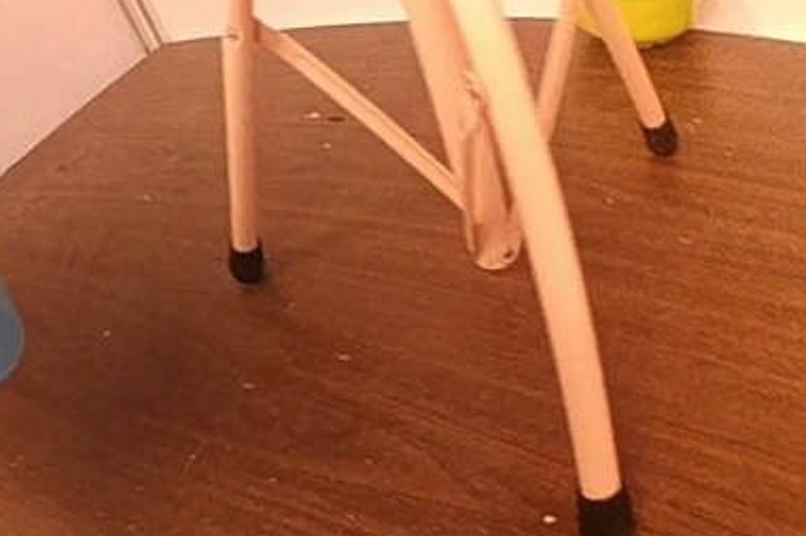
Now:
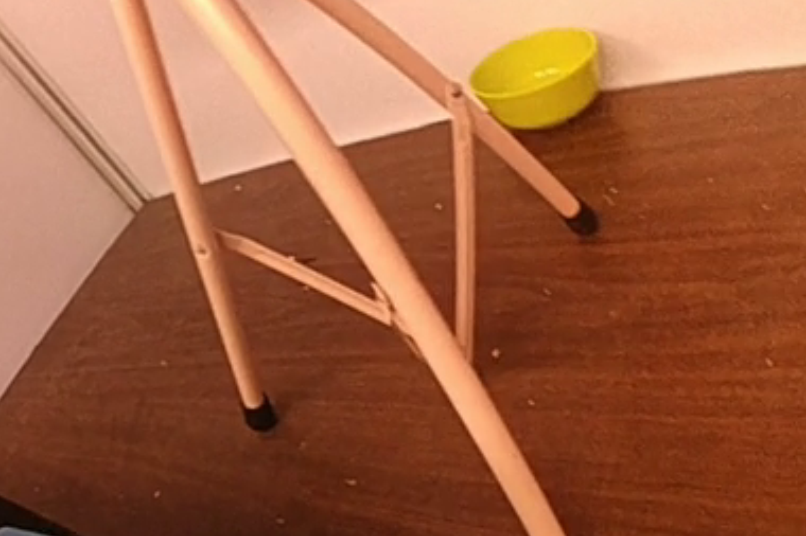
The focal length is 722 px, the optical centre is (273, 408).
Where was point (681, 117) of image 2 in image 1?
[779, 72]
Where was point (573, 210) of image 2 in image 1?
[657, 122]
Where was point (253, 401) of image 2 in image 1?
[244, 244]
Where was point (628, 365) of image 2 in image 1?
[697, 298]
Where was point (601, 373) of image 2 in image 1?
[663, 300]
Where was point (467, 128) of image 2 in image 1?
out of view
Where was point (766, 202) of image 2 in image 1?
out of view
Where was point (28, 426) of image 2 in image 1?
out of view
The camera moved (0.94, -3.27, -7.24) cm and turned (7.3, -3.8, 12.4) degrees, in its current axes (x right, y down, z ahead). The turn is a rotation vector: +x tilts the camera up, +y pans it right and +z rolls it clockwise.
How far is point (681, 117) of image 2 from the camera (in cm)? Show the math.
Same point in image 1: (779, 72)
Lens distortion: too large to triangulate
Depth ≈ 44.0 cm
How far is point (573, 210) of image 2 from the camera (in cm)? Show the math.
Same point in image 1: (657, 122)
Lens distortion: too large to triangulate
Depth ≈ 40.6 cm
